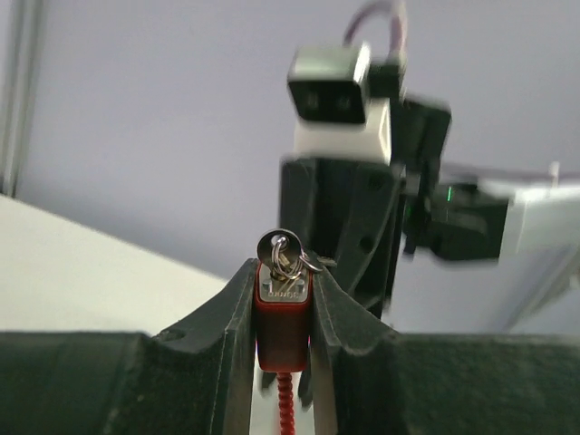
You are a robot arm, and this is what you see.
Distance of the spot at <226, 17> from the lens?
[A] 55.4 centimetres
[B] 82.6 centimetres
[A]
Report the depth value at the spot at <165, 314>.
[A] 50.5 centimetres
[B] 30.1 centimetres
[A]
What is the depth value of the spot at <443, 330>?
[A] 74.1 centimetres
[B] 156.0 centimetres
[A]
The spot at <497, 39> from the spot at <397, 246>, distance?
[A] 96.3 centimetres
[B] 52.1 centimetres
[B]
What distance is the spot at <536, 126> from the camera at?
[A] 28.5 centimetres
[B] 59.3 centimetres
[B]
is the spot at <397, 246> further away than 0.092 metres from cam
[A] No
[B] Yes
[B]
